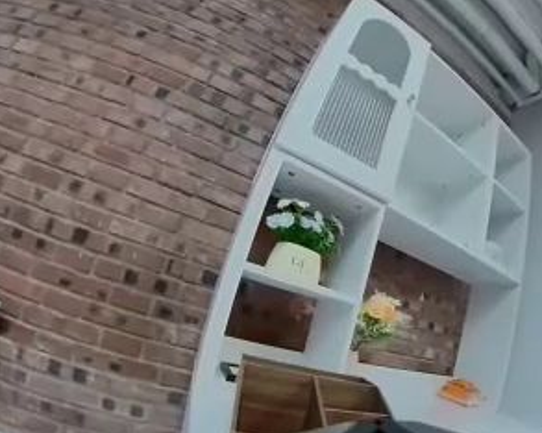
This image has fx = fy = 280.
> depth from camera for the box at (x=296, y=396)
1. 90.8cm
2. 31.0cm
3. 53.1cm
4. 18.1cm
2.
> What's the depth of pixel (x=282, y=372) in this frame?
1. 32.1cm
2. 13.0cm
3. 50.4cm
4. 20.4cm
1.
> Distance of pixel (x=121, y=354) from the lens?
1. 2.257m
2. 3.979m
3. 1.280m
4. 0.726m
4.
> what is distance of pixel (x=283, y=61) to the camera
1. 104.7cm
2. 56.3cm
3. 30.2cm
1.
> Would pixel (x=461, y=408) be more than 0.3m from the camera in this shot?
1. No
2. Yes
2.
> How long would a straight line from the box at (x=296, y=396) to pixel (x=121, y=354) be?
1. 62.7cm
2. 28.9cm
1.
